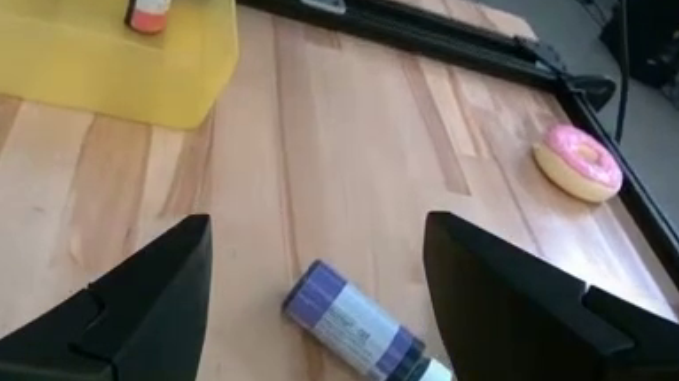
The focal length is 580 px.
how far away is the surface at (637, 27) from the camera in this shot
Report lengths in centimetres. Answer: roughly 342.2 cm
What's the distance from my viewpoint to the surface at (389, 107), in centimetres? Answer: roughly 53.5 cm
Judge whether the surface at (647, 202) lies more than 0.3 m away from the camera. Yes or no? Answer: yes
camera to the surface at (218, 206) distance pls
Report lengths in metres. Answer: roughly 0.372 m
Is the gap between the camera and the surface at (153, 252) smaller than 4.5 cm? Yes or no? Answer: no
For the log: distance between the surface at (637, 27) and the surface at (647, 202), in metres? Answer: roughly 3.325 m
